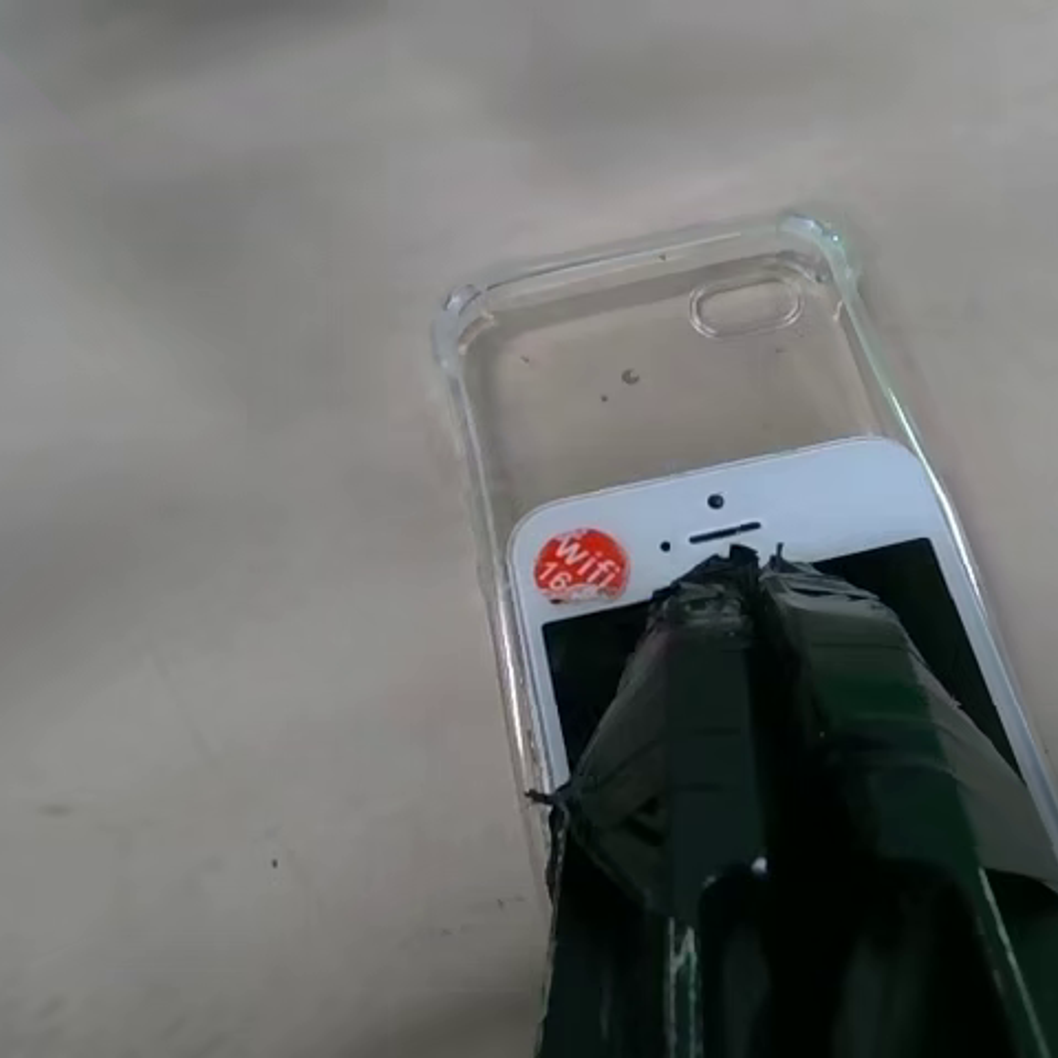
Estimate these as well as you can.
Q1. How wide is the red sticker where the fingers would close on it? (in cm)
A1. 1.1 centimeters

Q2. What's the z-distance of the white smartphone at (854, 508) from the camera? (in cm)
A2. 10.8 centimeters

Q3. In the actual world, the white smartphone at (854, 508) is how far from the red sticker at (585, 563)? (in cm)
A3. 3.4 centimeters

Q4. How far is the case from me, looking through this camera? (in cm)
A4. 12.2 centimeters

